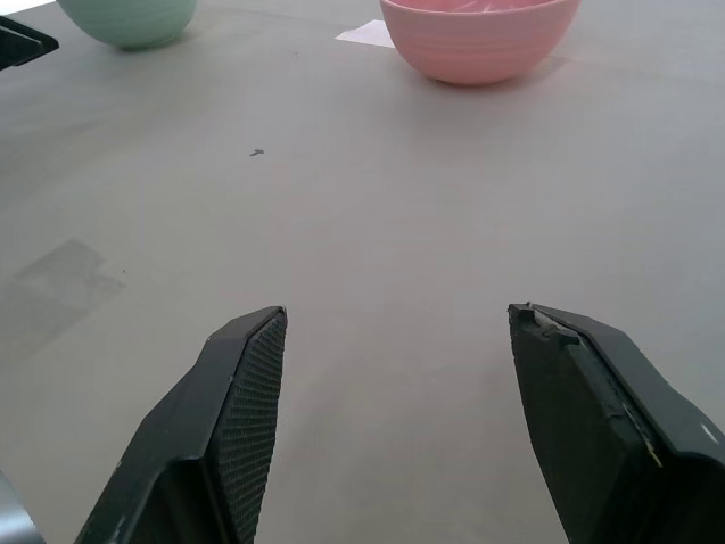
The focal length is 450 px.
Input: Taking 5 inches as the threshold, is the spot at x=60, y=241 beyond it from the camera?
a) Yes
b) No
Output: a) Yes
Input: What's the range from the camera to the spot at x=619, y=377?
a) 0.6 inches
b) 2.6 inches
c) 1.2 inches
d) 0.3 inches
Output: b) 2.6 inches
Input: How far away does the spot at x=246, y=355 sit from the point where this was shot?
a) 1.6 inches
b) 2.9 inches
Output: b) 2.9 inches
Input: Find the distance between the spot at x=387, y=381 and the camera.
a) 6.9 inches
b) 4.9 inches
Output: b) 4.9 inches
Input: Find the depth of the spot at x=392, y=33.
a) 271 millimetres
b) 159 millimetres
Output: a) 271 millimetres
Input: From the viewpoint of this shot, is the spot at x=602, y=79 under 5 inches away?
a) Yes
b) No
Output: b) No
